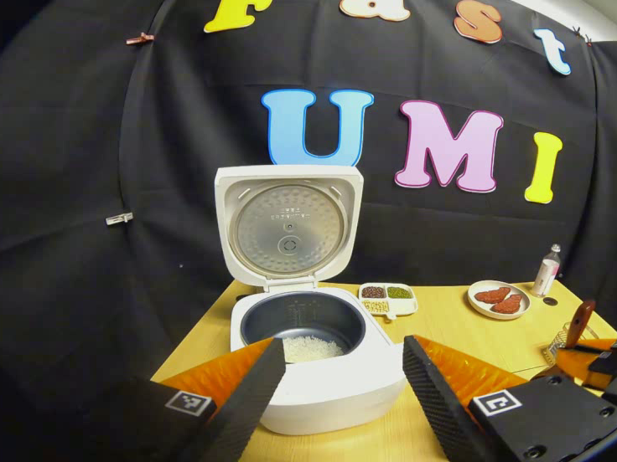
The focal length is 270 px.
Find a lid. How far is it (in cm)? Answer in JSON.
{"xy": [287, 204], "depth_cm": 42.9}
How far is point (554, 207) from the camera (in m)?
0.766
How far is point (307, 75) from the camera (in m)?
0.680
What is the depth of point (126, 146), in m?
0.659
